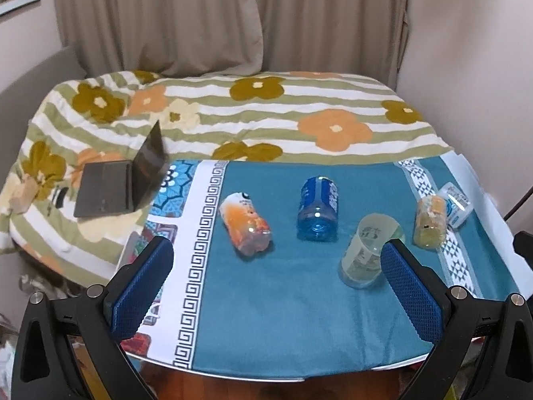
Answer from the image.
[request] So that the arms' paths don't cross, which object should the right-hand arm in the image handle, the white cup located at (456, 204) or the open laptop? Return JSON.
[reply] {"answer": "the white cup"}
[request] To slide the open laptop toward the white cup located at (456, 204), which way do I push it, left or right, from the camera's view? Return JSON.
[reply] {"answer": "right"}
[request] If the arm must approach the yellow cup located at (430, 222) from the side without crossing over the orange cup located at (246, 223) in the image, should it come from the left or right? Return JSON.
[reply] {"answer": "right"}
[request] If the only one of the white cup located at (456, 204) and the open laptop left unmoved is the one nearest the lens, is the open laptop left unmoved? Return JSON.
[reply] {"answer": "no"}
